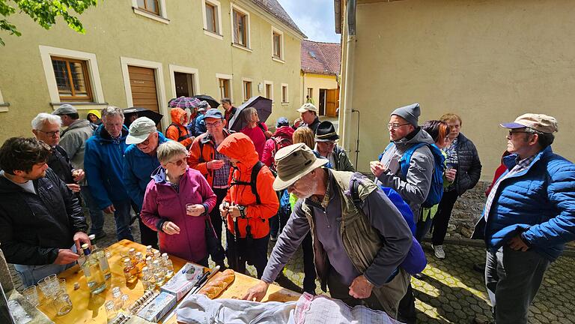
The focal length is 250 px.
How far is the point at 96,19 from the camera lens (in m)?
6.73

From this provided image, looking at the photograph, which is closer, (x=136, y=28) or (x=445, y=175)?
(x=445, y=175)

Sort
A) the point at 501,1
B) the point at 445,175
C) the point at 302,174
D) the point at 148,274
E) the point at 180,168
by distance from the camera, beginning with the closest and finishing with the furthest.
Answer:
the point at 302,174, the point at 148,274, the point at 180,168, the point at 445,175, the point at 501,1

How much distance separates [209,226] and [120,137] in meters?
2.05

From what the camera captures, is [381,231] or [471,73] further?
[471,73]

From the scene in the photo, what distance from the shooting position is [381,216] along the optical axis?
1448mm

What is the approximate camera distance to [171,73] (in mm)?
9125

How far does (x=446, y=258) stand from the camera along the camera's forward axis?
3623 mm

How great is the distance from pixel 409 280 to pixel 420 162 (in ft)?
3.36

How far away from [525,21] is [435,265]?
4.91 m

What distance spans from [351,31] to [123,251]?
521 centimetres

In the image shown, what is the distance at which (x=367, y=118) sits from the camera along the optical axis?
5.63 m

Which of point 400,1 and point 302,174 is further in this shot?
point 400,1

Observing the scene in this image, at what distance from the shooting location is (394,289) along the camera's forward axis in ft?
5.49

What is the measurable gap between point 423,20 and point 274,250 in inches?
216

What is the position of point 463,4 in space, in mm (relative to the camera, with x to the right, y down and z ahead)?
(3371, -3026, 4852)

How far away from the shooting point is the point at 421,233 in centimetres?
306

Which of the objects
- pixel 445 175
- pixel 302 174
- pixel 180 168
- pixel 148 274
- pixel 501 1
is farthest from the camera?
pixel 501 1

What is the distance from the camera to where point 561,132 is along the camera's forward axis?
5.09 metres

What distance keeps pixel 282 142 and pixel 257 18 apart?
499 inches

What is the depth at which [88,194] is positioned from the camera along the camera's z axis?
4.04 m

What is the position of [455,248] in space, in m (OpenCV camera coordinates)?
(2.57, 1.32, 3.87)

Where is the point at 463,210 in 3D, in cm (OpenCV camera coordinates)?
(346, 95, 498)
